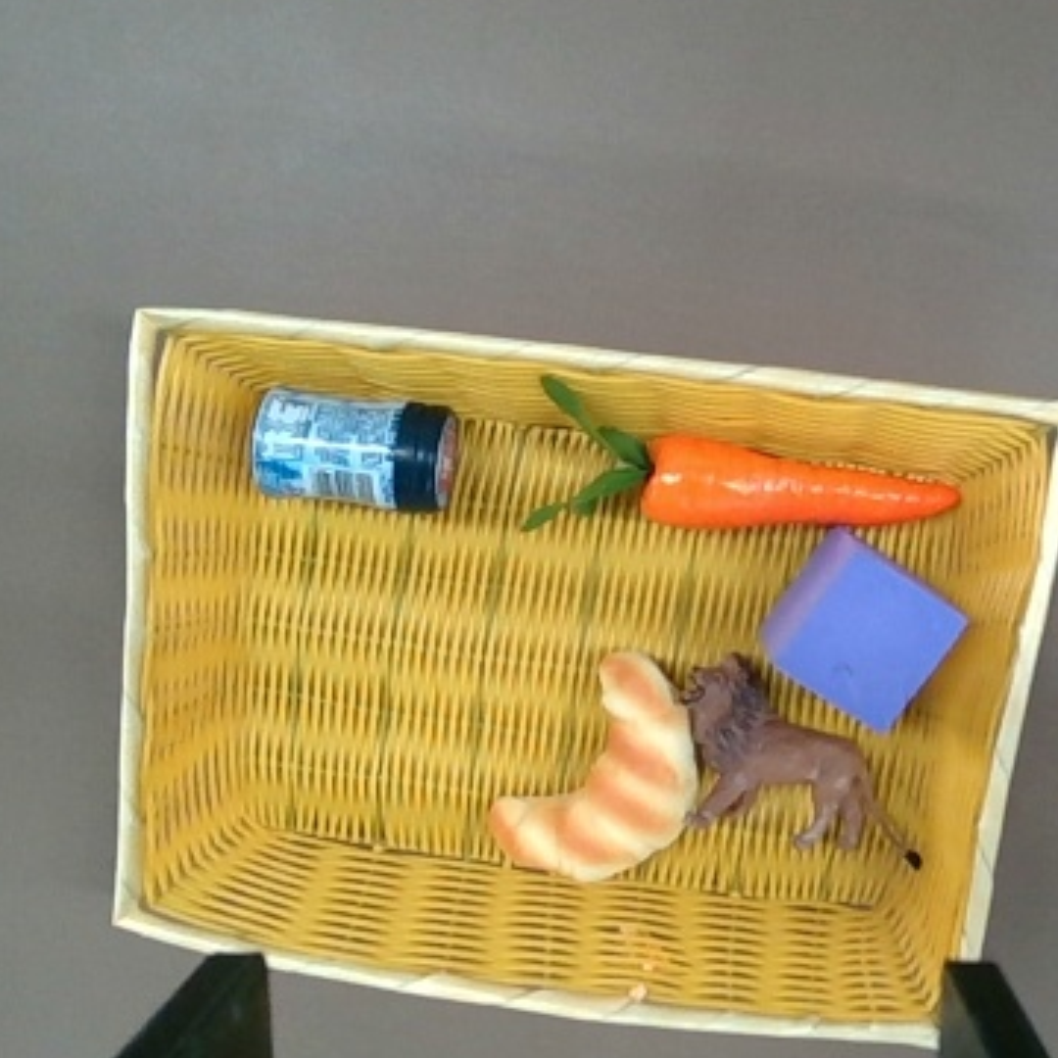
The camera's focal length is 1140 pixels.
The real width of the yellow basket is roughly 0.38 metres.
The range from the camera to the yellow basket is 0.55 metres.
From the look of it, the croissant is 0.52 metres from the camera.
